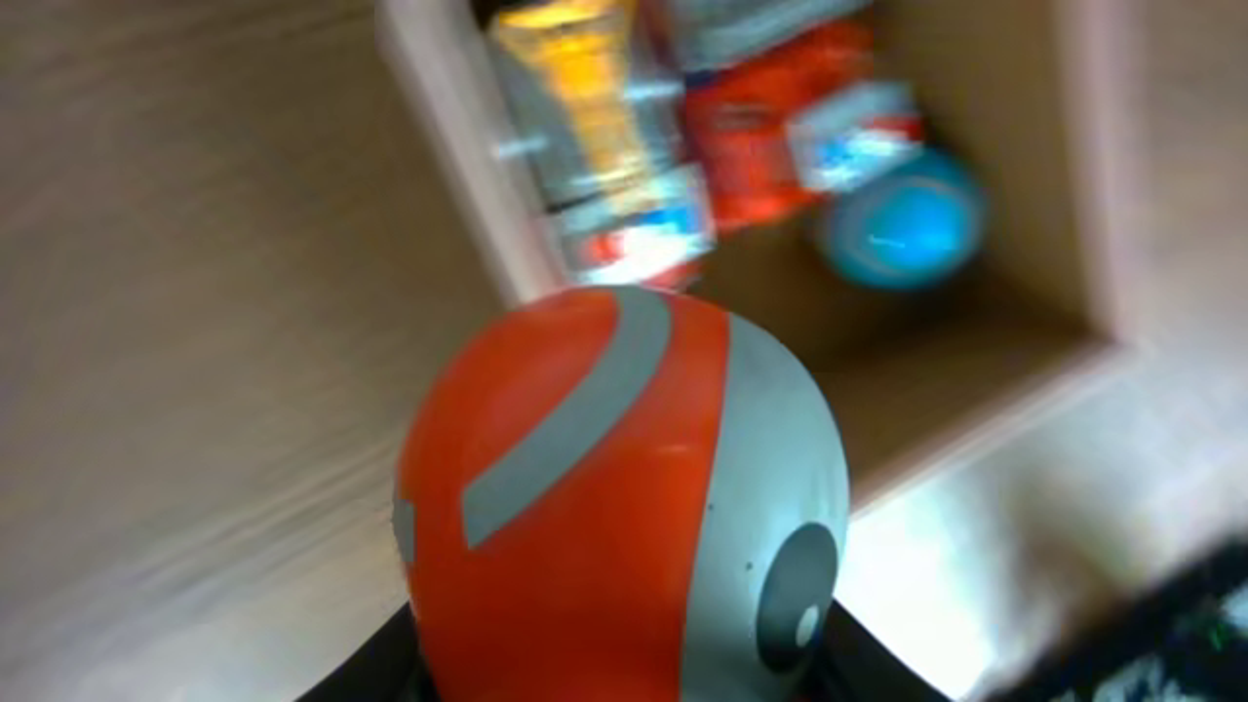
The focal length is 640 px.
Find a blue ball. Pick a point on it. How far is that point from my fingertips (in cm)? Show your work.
Where the fingertips would meet: at (620, 576), depth ≈ 9.5 cm
Blue ball: at (903, 227), depth ≈ 24.7 cm
Ahead = object depth - fingertip depth = 24.7 - 9.5 = 15.2 cm
Right of the fingertips ≈ 11.0 cm
Down from the fingertips ≈ -8.3 cm
Total distance = √(ahead² + right² + down²) = √(15.2² + 11.0² + (-8.3)²) = 20.5 cm
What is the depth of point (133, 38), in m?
0.20
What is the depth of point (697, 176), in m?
0.21
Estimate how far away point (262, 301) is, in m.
0.23
